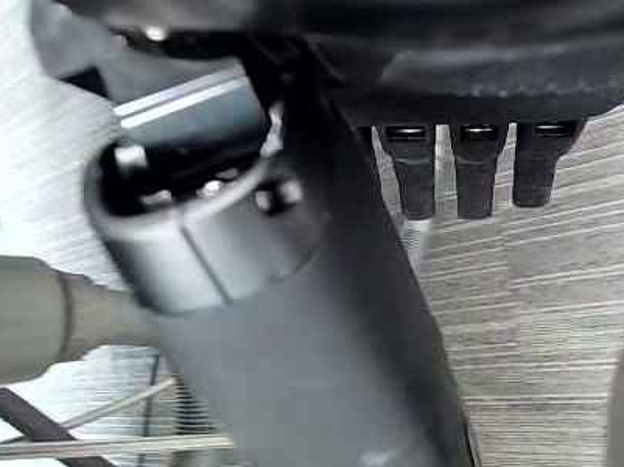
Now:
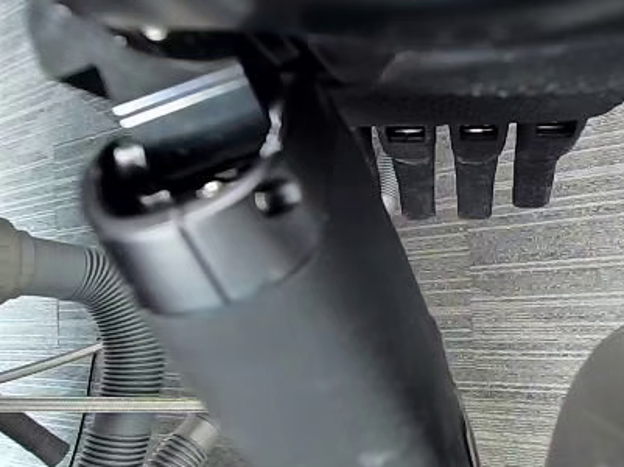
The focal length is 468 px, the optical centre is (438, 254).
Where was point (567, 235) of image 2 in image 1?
[608, 242]
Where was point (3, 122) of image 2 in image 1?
[53, 176]
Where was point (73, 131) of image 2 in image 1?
hidden
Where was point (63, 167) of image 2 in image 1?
hidden
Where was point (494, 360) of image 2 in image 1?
[542, 372]
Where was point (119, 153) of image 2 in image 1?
on the gripper
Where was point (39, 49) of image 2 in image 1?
on the gripper
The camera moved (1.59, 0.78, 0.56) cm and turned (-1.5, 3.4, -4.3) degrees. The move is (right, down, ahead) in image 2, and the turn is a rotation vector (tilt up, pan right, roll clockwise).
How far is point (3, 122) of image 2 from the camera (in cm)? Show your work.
Match in image 1: (53, 176)
Lens distortion: small
Without the rotation = (53, 176) rotated by (1.5, -3.4, 4.3) degrees = (10, 127)
Parallax in x = 10 − 3 = 7 px, too small to triangulate
Depth ≈ 103.5 cm
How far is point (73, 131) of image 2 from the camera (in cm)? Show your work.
Match in image 1: hidden, so can't triangulate
Depth ≈ 94.2 cm
